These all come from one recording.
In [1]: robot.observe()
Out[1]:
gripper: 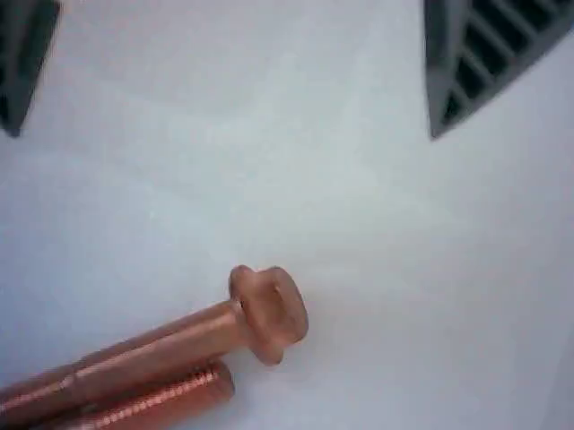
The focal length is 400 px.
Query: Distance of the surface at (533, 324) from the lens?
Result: 0.177m.
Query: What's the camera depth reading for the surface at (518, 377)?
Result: 0.175m.
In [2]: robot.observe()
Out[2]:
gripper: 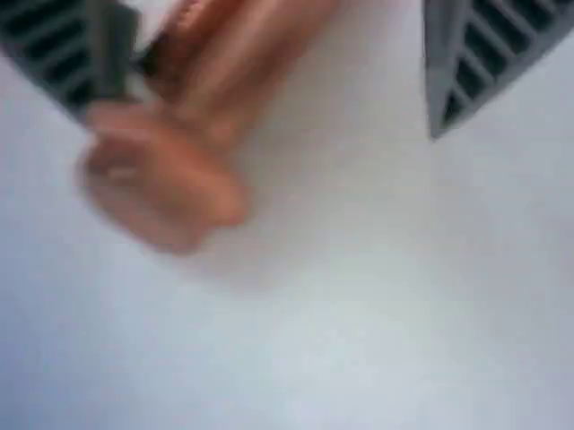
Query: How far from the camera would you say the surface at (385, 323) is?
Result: 0.158m.
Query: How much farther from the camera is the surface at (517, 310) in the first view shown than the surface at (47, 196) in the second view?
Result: 0.025m.
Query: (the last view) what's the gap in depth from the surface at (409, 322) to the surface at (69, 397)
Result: 0.033m.
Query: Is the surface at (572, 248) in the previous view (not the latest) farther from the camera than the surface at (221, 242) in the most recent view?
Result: Yes.
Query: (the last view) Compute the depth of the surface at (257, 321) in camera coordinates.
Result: 0.164m.
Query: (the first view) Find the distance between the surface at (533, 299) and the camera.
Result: 0.178m.
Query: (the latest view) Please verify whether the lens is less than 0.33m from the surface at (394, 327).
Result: Yes.
